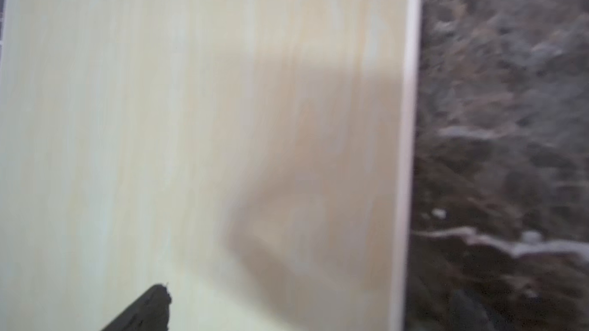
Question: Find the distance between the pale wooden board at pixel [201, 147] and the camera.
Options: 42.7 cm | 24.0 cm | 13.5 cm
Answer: 13.5 cm

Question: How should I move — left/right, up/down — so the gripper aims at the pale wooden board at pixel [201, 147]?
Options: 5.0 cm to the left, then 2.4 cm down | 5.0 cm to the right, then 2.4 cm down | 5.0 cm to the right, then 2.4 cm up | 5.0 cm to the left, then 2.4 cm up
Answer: 5.0 cm to the left, then 2.4 cm up

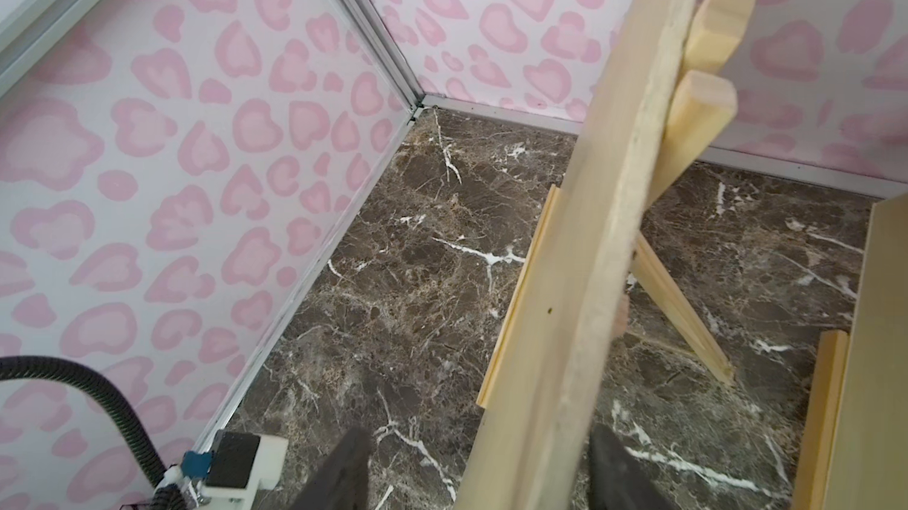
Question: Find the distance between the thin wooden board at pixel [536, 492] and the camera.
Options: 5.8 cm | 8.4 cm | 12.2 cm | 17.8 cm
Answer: 8.4 cm

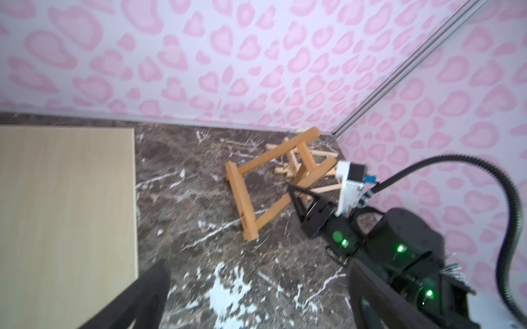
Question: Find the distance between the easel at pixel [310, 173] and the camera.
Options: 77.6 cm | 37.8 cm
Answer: 37.8 cm

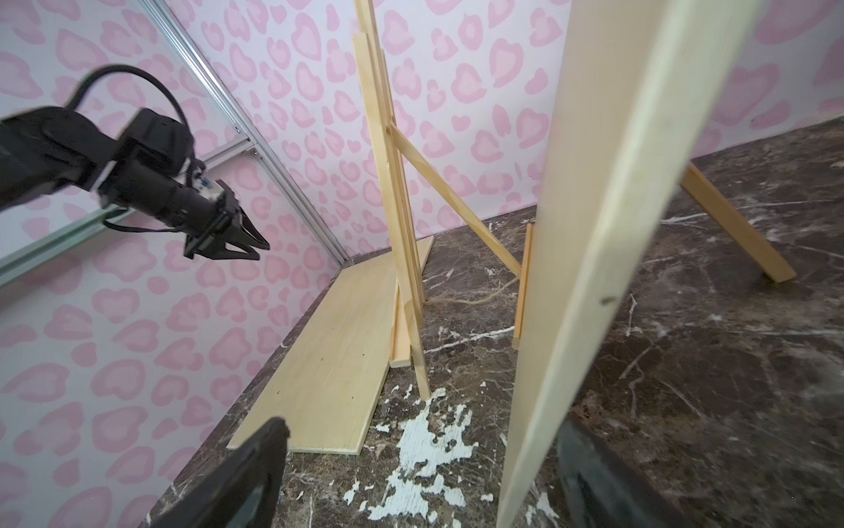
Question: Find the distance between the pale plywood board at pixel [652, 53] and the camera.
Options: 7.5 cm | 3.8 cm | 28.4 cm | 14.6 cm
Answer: 3.8 cm

